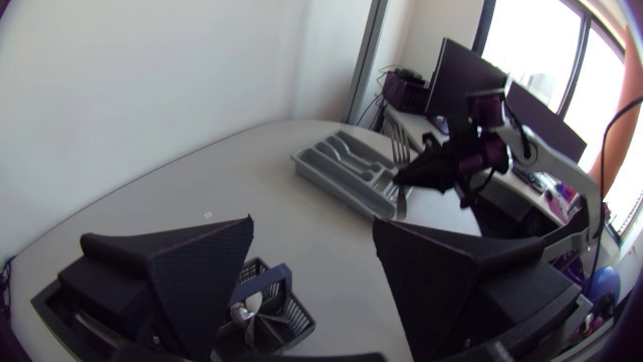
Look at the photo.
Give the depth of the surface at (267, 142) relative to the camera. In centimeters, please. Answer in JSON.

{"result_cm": 83}

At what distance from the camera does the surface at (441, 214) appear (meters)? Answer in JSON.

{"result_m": 0.67}

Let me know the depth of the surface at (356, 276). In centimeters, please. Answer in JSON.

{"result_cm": 47}

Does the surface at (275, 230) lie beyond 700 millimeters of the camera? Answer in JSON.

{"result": false}

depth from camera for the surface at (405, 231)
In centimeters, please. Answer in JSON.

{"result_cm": 7}

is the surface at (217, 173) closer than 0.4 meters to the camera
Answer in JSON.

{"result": false}

